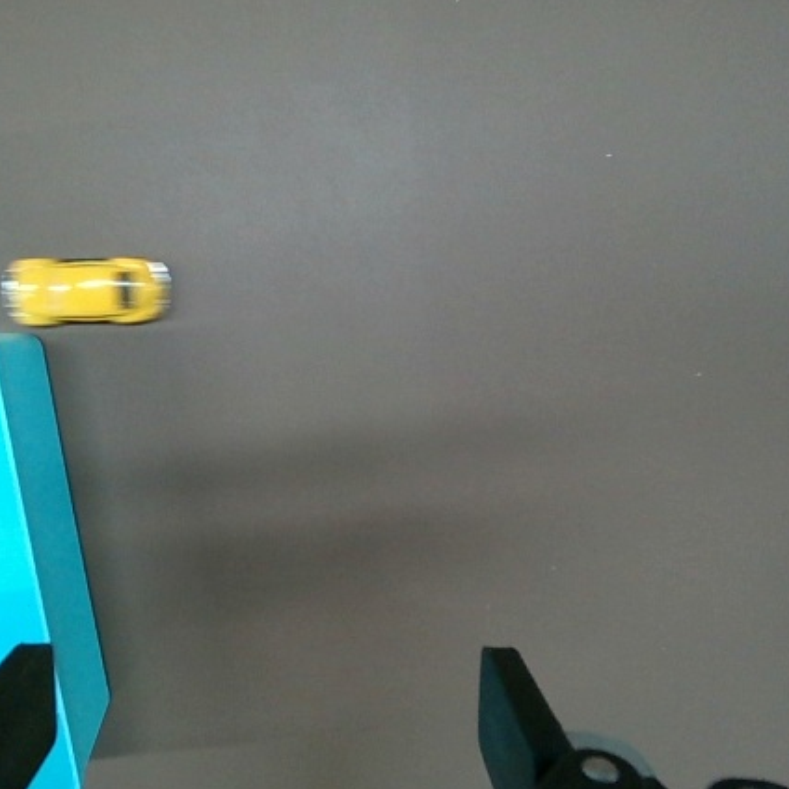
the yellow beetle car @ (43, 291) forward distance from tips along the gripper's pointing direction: 36 centimeters.
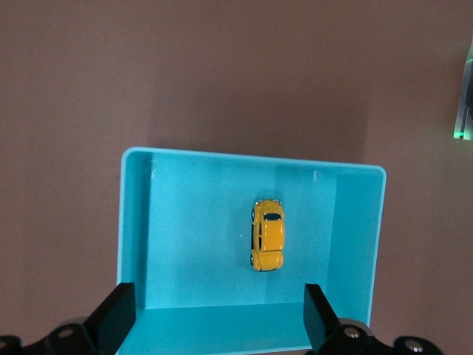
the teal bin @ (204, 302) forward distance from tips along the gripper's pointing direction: 25 centimeters.
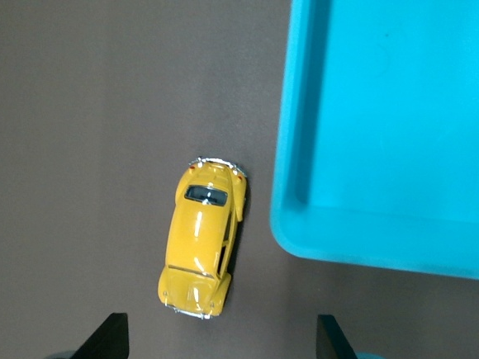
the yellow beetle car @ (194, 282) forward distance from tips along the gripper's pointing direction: 4 centimeters.
